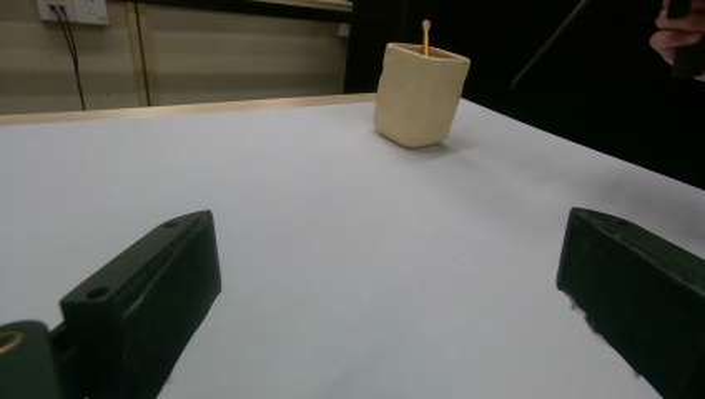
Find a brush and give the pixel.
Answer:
[426, 32]

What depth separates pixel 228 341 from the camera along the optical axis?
183 mm

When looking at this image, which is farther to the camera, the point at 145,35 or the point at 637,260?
the point at 145,35

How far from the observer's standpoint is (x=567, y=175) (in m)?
0.457

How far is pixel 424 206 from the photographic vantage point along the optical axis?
1.086 ft

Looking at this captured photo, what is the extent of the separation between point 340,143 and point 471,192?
0.158m

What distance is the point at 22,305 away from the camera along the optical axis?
0.594 ft

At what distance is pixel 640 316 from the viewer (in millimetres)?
62

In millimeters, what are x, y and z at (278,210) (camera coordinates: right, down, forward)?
(-59, 9, 290)

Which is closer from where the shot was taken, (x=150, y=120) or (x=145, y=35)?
(x=150, y=120)

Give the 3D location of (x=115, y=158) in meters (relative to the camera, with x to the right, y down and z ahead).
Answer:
(-0.208, -0.036, 0.315)

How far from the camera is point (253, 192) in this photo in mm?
306

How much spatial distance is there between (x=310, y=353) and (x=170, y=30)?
4.733ft

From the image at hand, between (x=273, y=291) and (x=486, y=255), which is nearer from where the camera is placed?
(x=273, y=291)

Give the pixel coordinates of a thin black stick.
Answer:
[549, 42]

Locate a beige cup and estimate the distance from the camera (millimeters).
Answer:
(419, 95), 405 millimeters

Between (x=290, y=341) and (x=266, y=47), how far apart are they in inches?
61.90

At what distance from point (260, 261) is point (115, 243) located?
92mm

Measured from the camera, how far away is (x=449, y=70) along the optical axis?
403 millimetres

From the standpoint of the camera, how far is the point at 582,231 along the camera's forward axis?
0.246 feet
